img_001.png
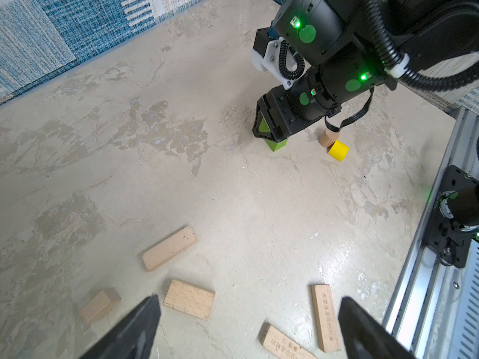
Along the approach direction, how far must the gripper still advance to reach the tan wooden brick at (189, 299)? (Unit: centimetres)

10.3 centimetres.

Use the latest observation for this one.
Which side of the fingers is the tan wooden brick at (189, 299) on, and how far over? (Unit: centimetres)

Left by 7.5 centimetres.

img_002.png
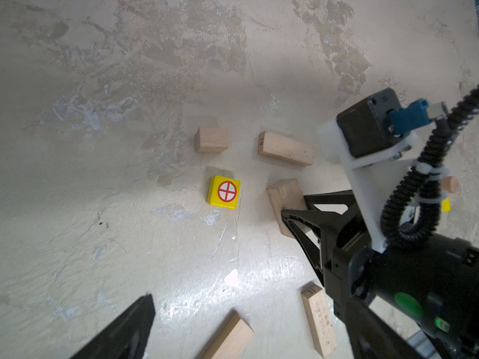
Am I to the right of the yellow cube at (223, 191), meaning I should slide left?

Yes.

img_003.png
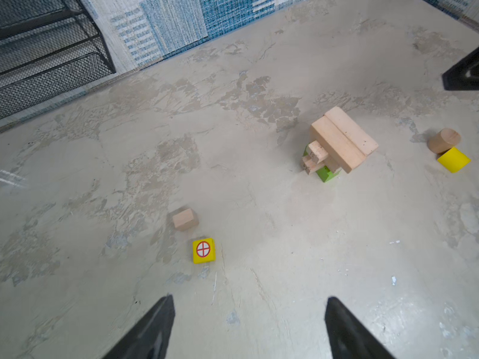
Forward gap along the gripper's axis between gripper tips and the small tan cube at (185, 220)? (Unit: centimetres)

18.1 centimetres.

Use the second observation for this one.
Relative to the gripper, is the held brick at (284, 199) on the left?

No.

